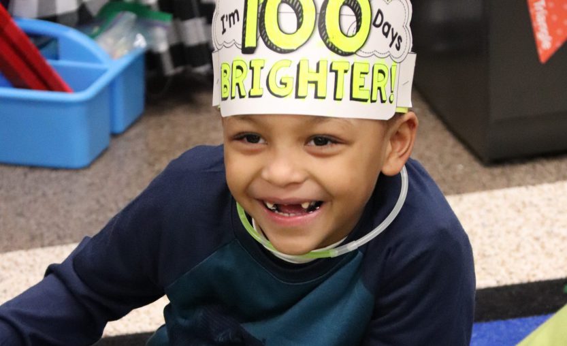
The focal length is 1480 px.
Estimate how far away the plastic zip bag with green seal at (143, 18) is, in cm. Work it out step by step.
Opposite edges: (91, 30), (172, 22)
Actual size ~ 11.4 cm
Apparent size = sqrt((172 - 91)**2 + (30 - 22)**2) = 81 px
Depth = focal length * actual size / apparent size = 1480 * 11.4 / 81 = 208.3 cm
